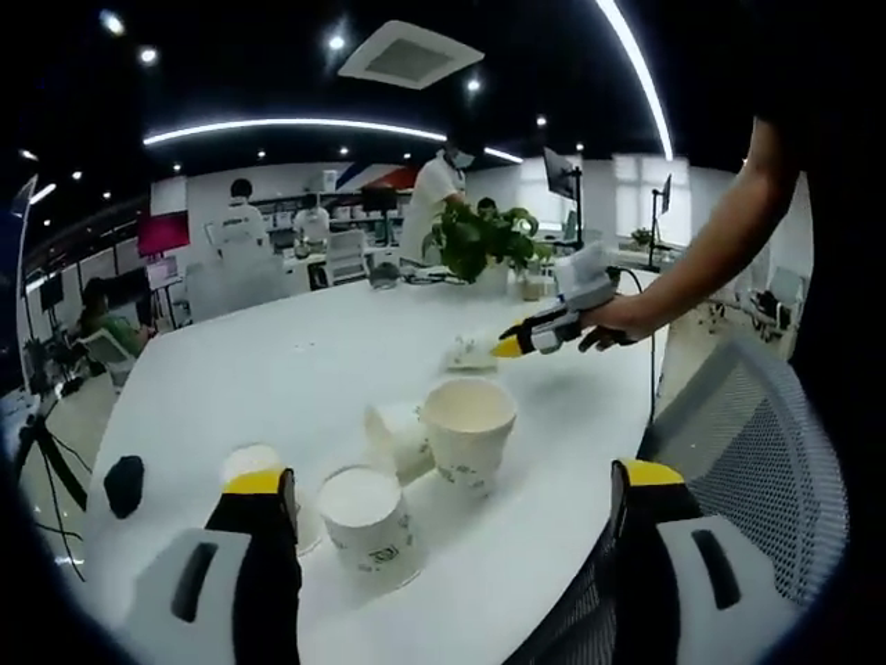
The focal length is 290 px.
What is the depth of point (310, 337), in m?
0.636
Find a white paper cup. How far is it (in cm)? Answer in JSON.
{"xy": [468, 414], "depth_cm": 21.2}
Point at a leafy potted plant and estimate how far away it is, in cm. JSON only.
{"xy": [478, 243], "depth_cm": 81.1}
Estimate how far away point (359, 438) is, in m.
0.318
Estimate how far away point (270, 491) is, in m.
0.074
